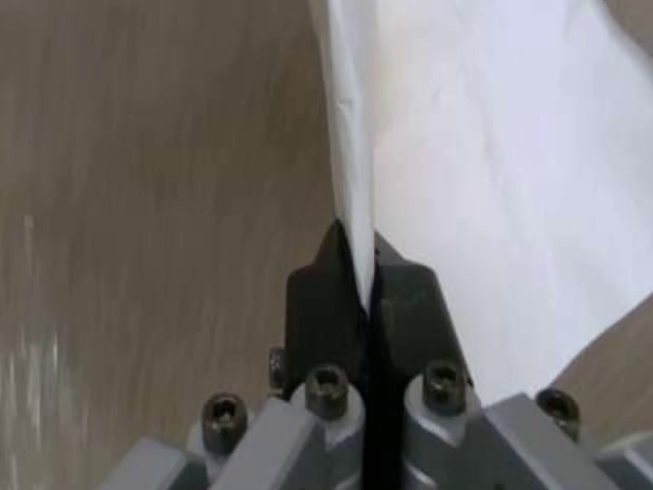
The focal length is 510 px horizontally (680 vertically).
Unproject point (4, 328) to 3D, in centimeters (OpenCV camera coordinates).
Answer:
(-11.4, 2.2, 17.5)

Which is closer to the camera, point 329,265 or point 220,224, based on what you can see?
point 329,265

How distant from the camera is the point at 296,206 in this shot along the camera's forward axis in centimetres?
20.6

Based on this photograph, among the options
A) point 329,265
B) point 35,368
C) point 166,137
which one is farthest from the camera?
point 166,137

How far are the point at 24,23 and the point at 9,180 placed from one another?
58 mm

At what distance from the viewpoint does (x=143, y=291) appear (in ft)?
0.60

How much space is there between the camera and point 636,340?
0.639ft

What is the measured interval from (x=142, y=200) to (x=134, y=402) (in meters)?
0.06

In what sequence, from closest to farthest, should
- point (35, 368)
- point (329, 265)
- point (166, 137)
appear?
point (329, 265) → point (35, 368) → point (166, 137)

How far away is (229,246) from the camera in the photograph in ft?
0.64

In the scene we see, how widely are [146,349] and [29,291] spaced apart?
0.154 ft

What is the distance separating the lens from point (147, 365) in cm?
17.4

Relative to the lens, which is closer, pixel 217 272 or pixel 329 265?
pixel 329 265

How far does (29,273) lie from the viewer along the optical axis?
0.18m

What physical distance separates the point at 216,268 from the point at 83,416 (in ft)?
0.20

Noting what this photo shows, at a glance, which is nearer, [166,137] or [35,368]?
[35,368]

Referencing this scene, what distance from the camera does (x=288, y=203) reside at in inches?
8.12

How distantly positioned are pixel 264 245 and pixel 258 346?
3.1 centimetres

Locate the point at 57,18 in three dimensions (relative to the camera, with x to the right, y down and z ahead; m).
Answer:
(-0.119, -0.075, 0.219)

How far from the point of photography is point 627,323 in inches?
7.84

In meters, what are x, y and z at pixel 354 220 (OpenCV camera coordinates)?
(0.006, -0.004, 0.119)

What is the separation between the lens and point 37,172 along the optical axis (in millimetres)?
198
